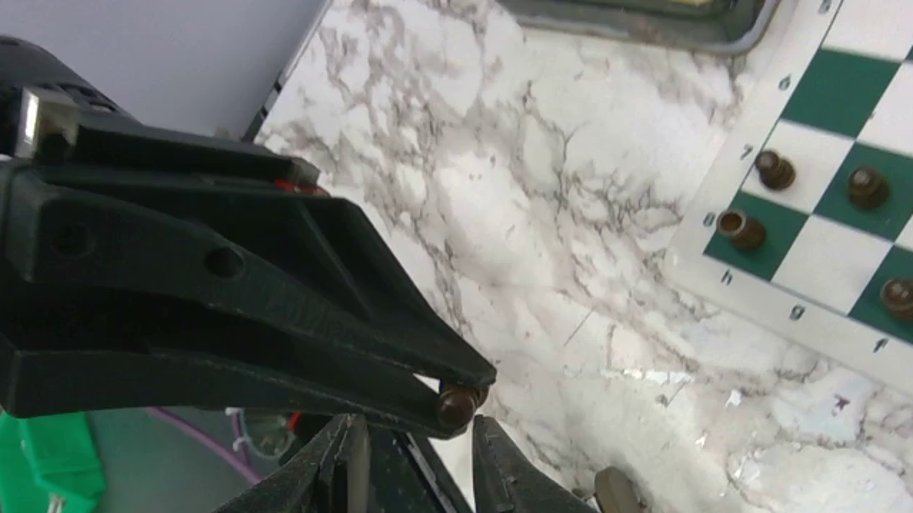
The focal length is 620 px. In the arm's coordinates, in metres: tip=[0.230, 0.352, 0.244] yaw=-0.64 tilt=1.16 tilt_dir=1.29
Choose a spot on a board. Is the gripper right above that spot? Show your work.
Board: pixel (897, 92)
Going straight down, the gripper lands at: (708, 435)
Offset right in the picture ~ 0.098 m
Offset up in the picture ~ 0.151 m
Picture right, in the arm's axes = (cos(yaw), sin(yaw)) = (cos(-0.64), sin(-0.64)) = (0.802, -0.597)
Picture up, in the arm's axes = (-sin(yaw), cos(yaw)) = (0.597, 0.802)
Move = offset right * picture right + offset up * picture up = 0.098 * (0.802, -0.597) + 0.151 * (0.597, 0.802) = (0.169, 0.063) m
Target = tip + move = (0.230, 0.352) + (0.169, 0.063) = (0.399, 0.415) m
Length of the move = sqrt(0.169**2 + 0.063**2) = 0.180 m
Lined up (within 0.02 m)? 0.180 >= 0.02, so no
